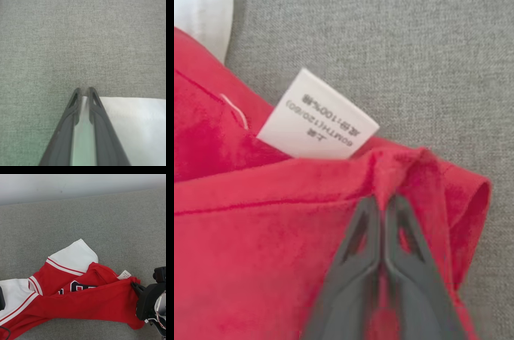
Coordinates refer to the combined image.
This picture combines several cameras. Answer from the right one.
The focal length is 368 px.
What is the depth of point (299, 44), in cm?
15.8
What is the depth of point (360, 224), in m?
0.091
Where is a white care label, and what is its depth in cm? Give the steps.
Location: (317, 117)
Opposite edges: (279, 101), (354, 152)
Size in pixels = √((354 − 279)² + (152 − 101)²) = 91 px
True size ≈ 2.6 cm
Depth = focal length × true size / size in pixels = 368 × 2.6 / 91 = 10.5 cm
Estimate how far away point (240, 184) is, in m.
0.108
